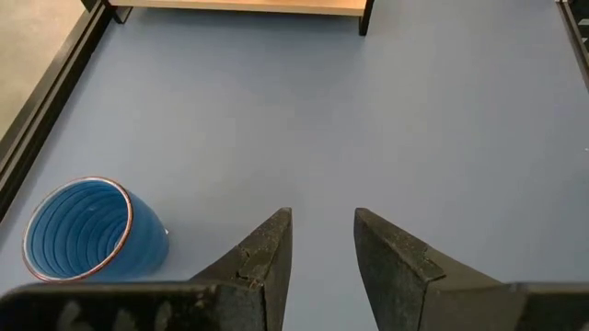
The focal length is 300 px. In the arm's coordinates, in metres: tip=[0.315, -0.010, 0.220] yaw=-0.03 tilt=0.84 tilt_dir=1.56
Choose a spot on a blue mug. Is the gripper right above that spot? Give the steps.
Blue mug: at (95, 240)
Spot straight below the gripper: (313, 288)
Gap right in the picture ≈ -0.220 m
Gap up in the picture ≈ 0.042 m
Picture right, in the arm's axes = (cos(yaw), sin(yaw)) = (cos(-0.03), sin(-0.03)) = (1.000, -0.030)
Picture up, in the arm's axes = (-sin(yaw), cos(yaw)) = (0.030, 1.000)
Move = gap right · picture right + gap up · picture up = -0.220 · (1.000, -0.030) + 0.042 · (0.030, 1.000) = (-0.219, 0.049) m
Goal = tip + move = (0.315, -0.010) + (-0.219, 0.049) = (0.096, 0.039) m
Distance to move = √((-0.219)² + 0.049²) = 0.224 m
Lined up (within 0.02 m)? 0.224 ≥ 0.02, so no
